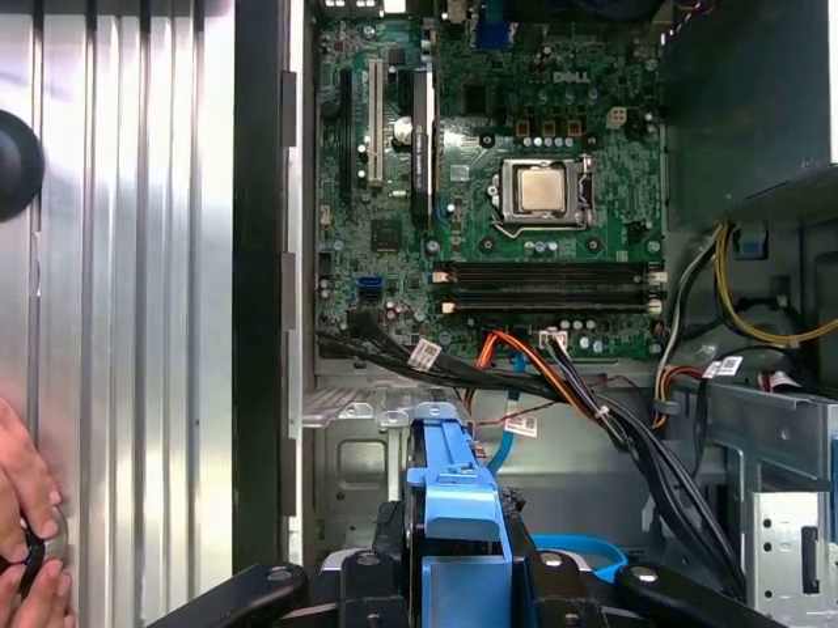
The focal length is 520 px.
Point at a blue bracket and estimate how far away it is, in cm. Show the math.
Position in the image: (466, 589)
Edge pixels: (424, 520), (501, 512)
Size in the image = sqrt((501 - 424)^2 + (520 - 512)^2) = 77 px
True size ≈ 1.7 cm
Distance from the camera = focal length * true size / size in the image = 520 * 1.7 / 77 = 11.5 cm
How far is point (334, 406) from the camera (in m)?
0.275
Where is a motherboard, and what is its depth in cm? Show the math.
Position in the image: (490, 175)
Edge pixels: (318, 185), (661, 189)
Size in the image = sqrt((661 - 318)^2 + (189 - 185)^2) = 343 px
True size ≈ 24.3 cm
Distance from the camera = focal length * true size / size in the image = 520 * 24.3 / 343 = 36.8 cm
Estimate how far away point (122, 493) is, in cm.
37.7
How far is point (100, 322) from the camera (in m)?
0.379
